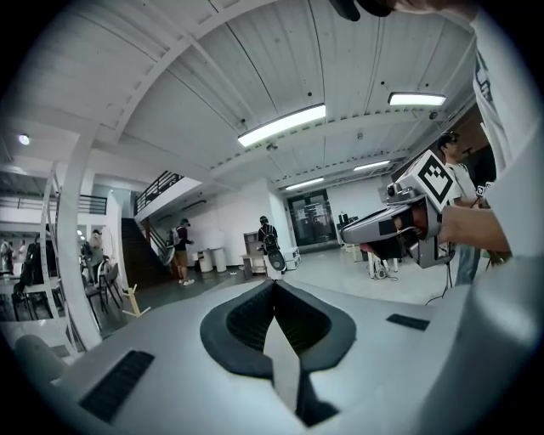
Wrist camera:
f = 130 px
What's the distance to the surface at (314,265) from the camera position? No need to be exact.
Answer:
Depth: 347 centimetres.
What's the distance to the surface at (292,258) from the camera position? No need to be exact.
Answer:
Depth: 362 centimetres.
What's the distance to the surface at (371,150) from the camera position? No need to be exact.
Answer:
Depth: 292 centimetres.
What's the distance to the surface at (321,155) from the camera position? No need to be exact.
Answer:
Depth: 303 centimetres.
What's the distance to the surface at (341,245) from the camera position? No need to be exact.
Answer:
Depth: 485 centimetres.
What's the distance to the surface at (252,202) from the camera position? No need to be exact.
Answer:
Depth: 371 centimetres.
